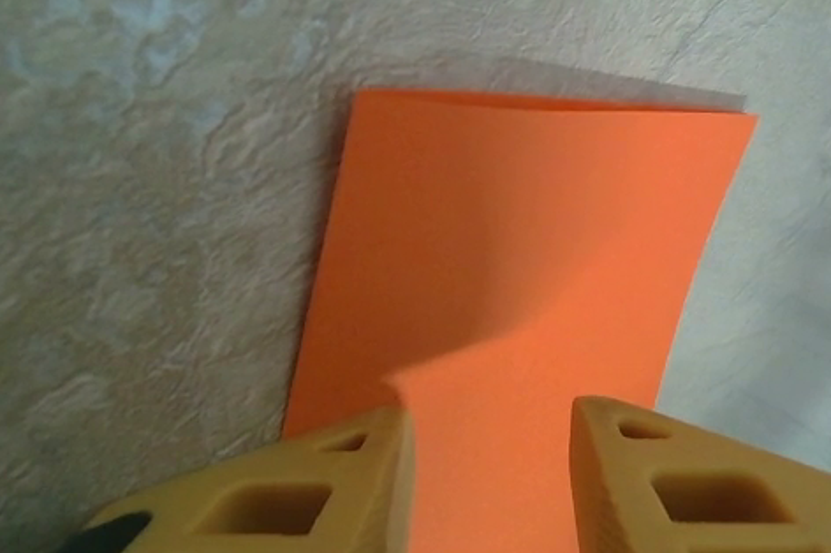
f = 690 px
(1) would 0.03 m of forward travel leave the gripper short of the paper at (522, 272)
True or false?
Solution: false
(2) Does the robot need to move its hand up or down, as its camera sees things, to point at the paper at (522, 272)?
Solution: up
